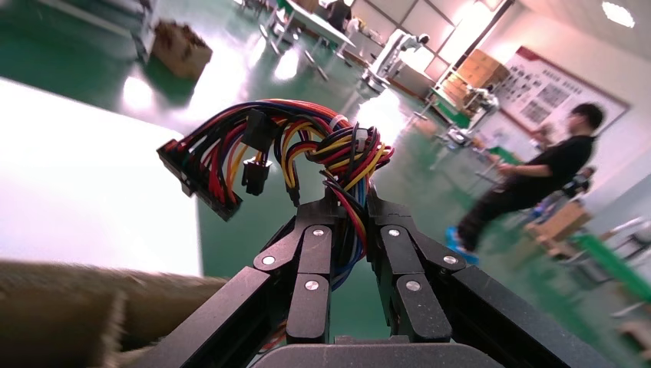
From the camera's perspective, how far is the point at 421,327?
7.4 centimetres

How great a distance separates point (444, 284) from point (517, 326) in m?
0.023

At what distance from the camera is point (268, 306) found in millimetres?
94

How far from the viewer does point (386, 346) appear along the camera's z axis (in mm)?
64

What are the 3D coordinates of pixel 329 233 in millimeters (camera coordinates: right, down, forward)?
(1, 15, 112)

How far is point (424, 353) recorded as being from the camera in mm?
62

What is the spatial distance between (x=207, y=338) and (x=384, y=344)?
3.8 centimetres

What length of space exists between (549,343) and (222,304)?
0.075 m

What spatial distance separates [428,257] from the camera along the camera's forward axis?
0.332 feet

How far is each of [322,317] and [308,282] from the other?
0.013 metres

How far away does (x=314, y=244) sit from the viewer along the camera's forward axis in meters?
0.106

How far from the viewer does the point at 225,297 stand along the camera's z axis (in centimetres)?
8.5

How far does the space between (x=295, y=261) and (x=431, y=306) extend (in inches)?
1.65

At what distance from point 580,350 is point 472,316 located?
0.96 inches

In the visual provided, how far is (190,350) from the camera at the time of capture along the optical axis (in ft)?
0.230

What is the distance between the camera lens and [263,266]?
97 millimetres

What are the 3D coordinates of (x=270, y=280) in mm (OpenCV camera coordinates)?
(-16, 26, 94)

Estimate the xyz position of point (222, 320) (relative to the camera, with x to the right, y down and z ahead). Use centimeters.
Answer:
(-2.5, 3.1, 7.8)
